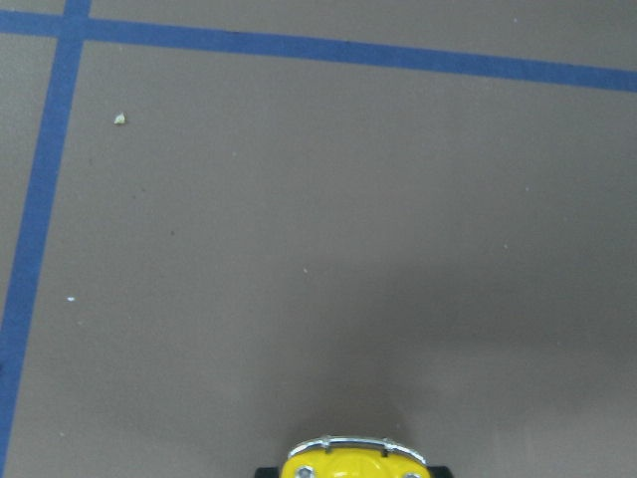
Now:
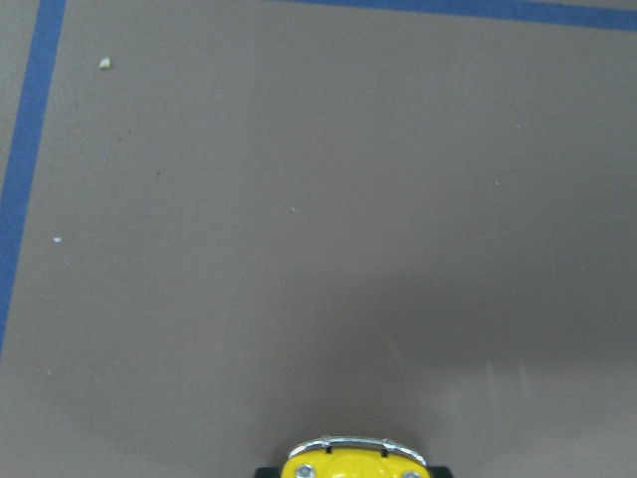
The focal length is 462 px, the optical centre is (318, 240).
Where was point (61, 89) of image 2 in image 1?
[75, 145]
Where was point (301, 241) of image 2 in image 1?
[313, 302]
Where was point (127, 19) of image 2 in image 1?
[142, 74]
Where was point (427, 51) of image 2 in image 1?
[440, 111]
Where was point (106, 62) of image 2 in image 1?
[121, 118]
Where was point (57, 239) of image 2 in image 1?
[71, 299]
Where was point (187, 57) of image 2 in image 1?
[202, 114]
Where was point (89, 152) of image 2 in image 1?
[103, 210]
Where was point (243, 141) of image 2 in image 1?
[257, 201]
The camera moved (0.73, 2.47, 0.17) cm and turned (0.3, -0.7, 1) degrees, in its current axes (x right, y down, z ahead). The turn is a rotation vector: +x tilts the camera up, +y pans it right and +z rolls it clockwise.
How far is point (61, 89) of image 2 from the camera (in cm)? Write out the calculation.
In image 1: (75, 145)
Lens distortion: small
With the camera's turn undone = (75, 145) rotated by (-0.3, 0.7, -1) degrees = (81, 152)
Parallax in y = 152 - 89 = 63 px
Pixels from centre = 152 - 240 = -88 px
Depth = (focal length * move down - pixels from centre * move ahead) / parallax = (462 * 2.47 - (-88) * 0.17) / 63 = (1141.14 - (-14.96)) / 63 = 1156.1 / 63 = 18.4 cm
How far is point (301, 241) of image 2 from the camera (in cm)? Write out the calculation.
In image 1: (313, 302)
Lens distortion: small
With the camera's turn undone = (313, 302) rotated by (-0.3, 0.7, -1) degrees = (320, 304)
Parallax in y = 304 - 241 = 63 px
Pixels from centre = 304 - 240 = 64 px
Depth = (focal length * move down - pixels from centre * move ahead) / parallax = (462 * 2.47 - 64 * 0.17) / 63 = (1141.14 - 10.88) / 63 = 1130.26 / 63 = 17.9 cm
